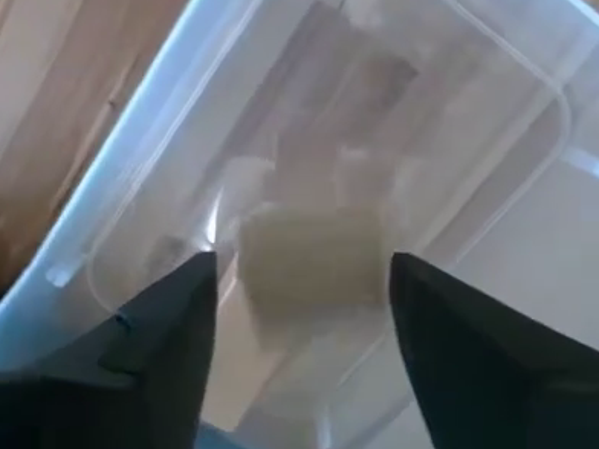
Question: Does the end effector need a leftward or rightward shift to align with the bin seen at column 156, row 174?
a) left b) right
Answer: a

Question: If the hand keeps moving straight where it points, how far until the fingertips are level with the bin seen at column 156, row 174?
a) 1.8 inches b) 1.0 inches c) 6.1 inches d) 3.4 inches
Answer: d

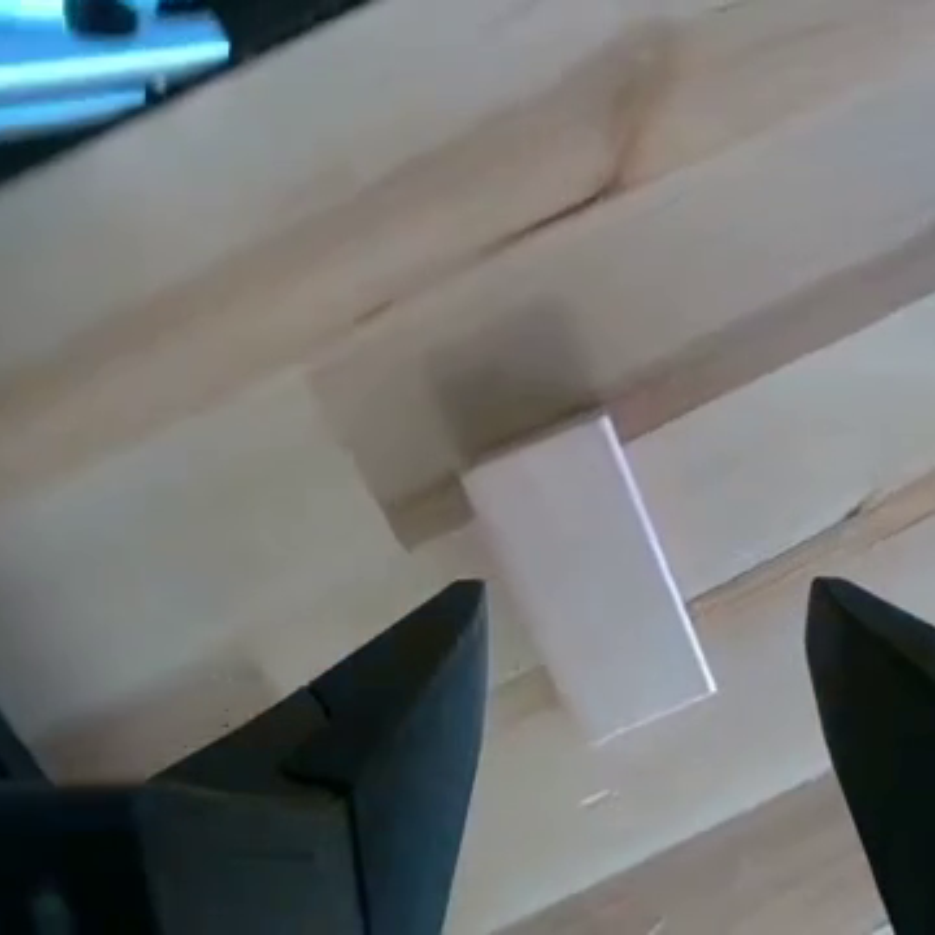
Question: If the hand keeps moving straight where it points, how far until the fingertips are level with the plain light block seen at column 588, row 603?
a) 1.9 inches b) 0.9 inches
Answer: a

